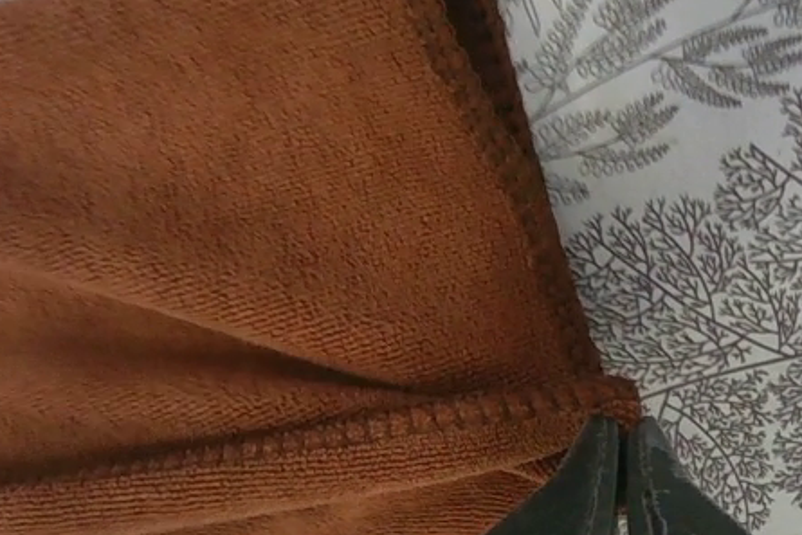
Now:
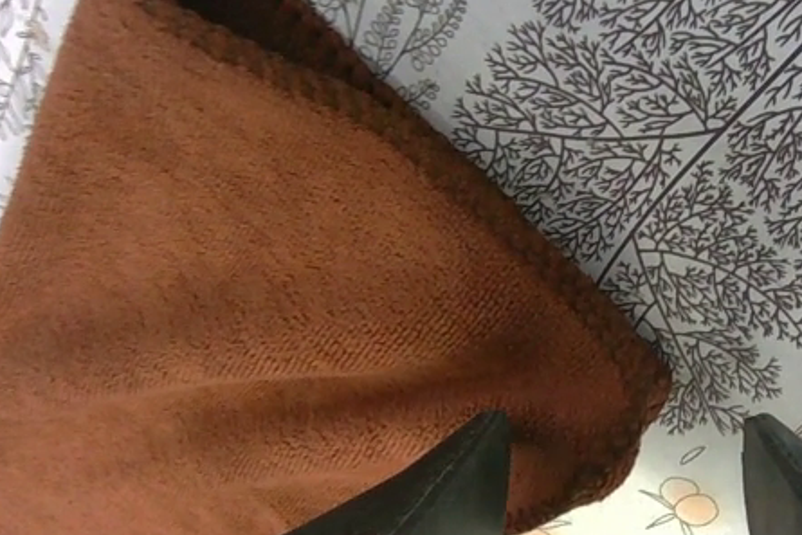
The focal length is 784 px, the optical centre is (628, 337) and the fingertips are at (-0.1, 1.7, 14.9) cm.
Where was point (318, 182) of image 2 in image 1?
[415, 199]
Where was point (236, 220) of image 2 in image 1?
[296, 177]
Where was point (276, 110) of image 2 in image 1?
[436, 131]
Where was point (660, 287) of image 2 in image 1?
[663, 438]
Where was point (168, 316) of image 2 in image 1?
[130, 219]
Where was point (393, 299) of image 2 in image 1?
[427, 337]
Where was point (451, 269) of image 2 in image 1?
[505, 340]
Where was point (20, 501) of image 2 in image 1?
out of view
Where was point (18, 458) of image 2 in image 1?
out of view
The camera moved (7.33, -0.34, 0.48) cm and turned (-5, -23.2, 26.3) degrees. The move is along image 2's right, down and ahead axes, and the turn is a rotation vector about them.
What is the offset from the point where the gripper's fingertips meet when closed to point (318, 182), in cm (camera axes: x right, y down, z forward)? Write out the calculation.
In image 1: (415, 199)
Lens distortion: small
Corrected for the turn = (415, 199) rotated by (5, 23.2, -26.3) degrees = (673, 171)
Parallax in x = 673 - 318 = 355 px
Pixels from centre = 673 - 628 = 45 px
Depth = (focal length * move right - pixels from centre * move ahead) / parallax = (784 * 7.33 - 45 * 0.48) / 355 = (5746.72 - 21.6) / 355 = 5725.12 / 355 = 16.1 cm
Right of the camera = (x - centre x) * depth / focal length = (318 - 628) * 16.1 / 784 = -6.4 cm
Down from the camera = (y - centre y) * depth / focal length = (182 - 337) * 16.1 / 784 = -3.2 cm
Offset = (right, down, depth) - fingertips = (-6.4, -3.2, 16.1) - (-0.1, 1.7, 14.9) = (-6.3, -4.9, 1.2) cm
Between the fingers? no
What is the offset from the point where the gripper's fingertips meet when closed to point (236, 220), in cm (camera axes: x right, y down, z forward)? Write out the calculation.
In image 1: (296, 177)
Lens distortion: small
Corrected for the turn = (296, 177) rotated by (5, 23.2, -26.3) degrees = (572, 208)
Parallax in x = 572 - 236 = 336 px
Pixels from centre = 572 - 628 = -56 px
Depth = (focal length * move right - pixels from centre * move ahead) / parallax = (784 * 7.33 - (-56) * 0.48) / 336 = (5746.72 - (-26.88)) / 336 = 5773.6 / 336 = 17.2 cm
Right of the camera = (x - centre x) * depth / focal length = (236 - 628) * 17.2 / 784 = -8.6 cm
Down from the camera = (y - centre y) * depth / focal length = (220 - 337) * 17.2 / 784 = -2.6 cm
Offset = (right, down, depth) - fingertips = (-8.6, -2.6, 17.2) - (-0.1, 1.7, 14.9) = (-8.5, -4.3, 2.3) cm
Between the fingers? no
